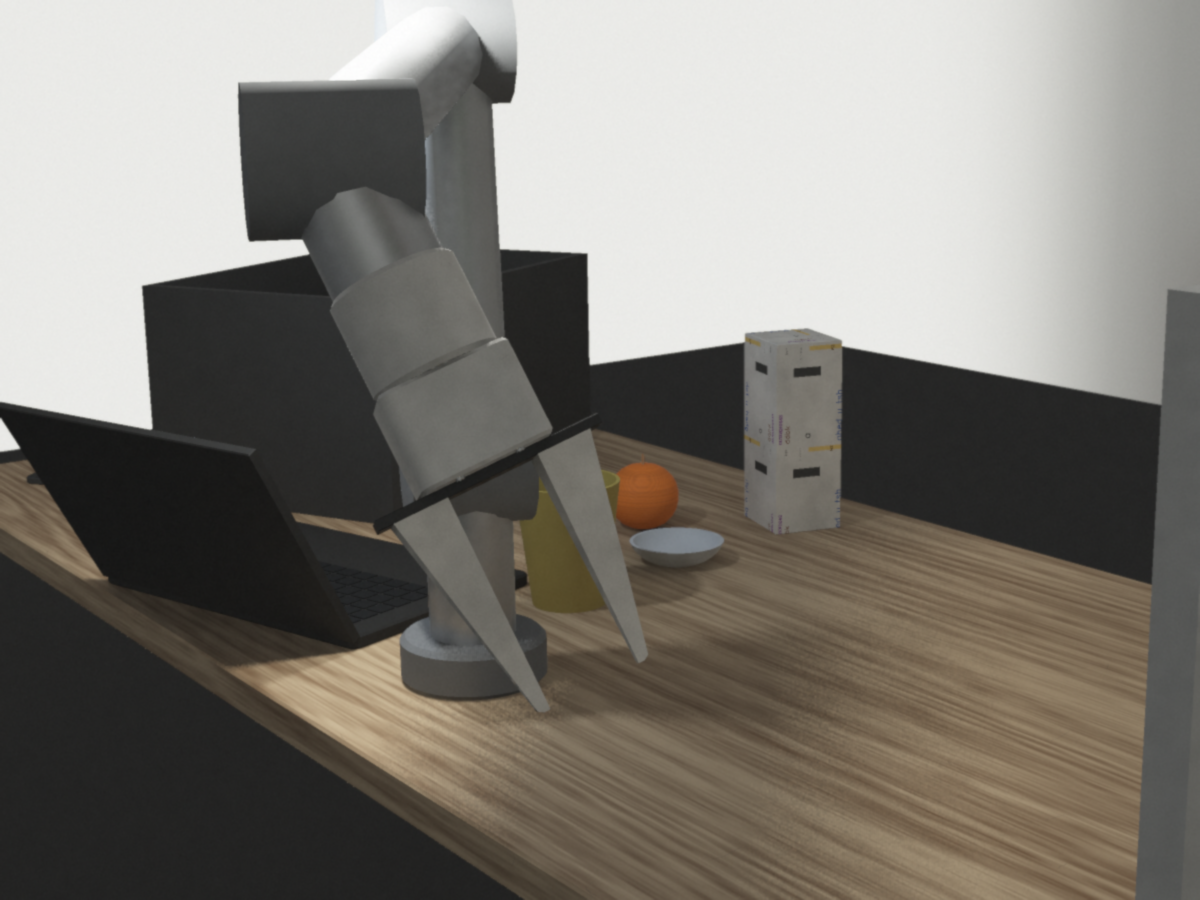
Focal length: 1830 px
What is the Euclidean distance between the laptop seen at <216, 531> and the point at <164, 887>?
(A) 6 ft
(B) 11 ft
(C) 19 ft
(A)

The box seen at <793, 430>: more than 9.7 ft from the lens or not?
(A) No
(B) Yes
(A)

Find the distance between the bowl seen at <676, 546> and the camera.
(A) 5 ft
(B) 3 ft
(A)

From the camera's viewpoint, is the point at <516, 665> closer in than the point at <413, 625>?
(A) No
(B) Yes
(B)

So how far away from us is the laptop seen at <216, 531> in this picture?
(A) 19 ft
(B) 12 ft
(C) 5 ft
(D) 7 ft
(C)

